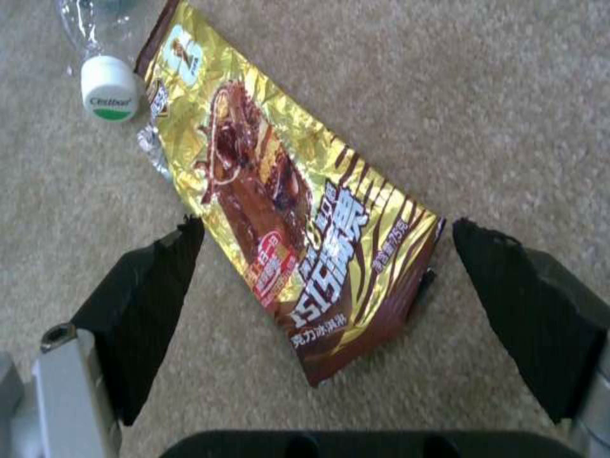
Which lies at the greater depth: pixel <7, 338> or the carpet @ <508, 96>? pixel <7, 338>
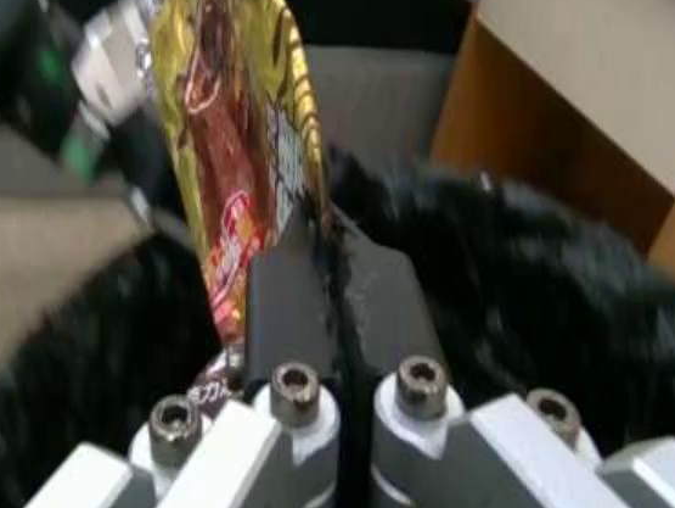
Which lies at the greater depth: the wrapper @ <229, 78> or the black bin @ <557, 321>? black bin
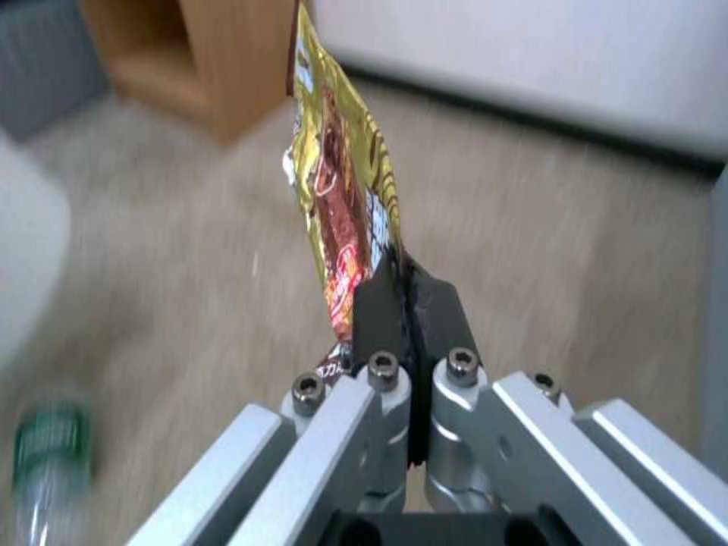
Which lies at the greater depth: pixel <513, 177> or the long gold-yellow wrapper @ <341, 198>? pixel <513, 177>
